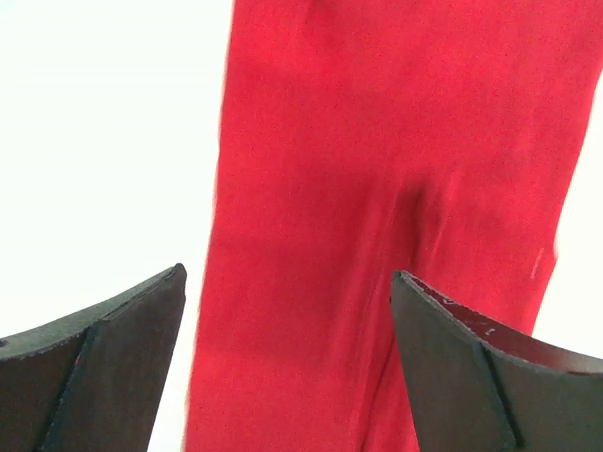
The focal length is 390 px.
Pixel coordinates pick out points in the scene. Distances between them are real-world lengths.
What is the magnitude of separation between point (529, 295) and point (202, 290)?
0.781 ft

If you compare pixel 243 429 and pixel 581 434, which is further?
pixel 243 429

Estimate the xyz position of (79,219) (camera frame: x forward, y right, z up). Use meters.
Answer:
(0.242, -0.138, 0.004)

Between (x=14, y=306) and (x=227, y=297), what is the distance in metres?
0.132

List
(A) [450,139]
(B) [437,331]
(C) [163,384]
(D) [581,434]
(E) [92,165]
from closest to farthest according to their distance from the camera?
(D) [581,434] < (B) [437,331] < (C) [163,384] < (E) [92,165] < (A) [450,139]

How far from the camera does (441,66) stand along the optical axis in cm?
25.8

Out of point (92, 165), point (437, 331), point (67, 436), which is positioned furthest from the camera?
point (92, 165)

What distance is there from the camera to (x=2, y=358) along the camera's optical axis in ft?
0.206

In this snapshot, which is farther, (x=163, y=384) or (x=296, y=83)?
(x=296, y=83)

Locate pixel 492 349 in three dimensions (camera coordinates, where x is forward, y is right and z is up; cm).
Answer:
(7.5, 3.7, -2.4)

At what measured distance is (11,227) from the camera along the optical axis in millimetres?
237

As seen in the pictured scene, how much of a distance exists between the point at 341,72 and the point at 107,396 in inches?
8.81

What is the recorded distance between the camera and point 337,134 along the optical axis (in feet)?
0.836

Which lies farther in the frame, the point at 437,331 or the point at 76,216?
the point at 76,216

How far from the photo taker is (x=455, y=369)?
8.6 centimetres

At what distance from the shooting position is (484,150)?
265mm

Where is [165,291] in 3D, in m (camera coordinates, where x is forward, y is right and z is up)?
(0.127, -0.044, -0.021)

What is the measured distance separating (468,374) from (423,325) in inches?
1.19

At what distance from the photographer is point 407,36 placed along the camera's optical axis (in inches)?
9.92

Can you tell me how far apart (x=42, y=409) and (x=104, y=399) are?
0.87 inches

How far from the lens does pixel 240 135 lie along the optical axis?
24.8 centimetres

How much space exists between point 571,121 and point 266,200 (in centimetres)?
22.4

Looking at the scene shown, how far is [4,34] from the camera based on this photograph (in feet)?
0.736
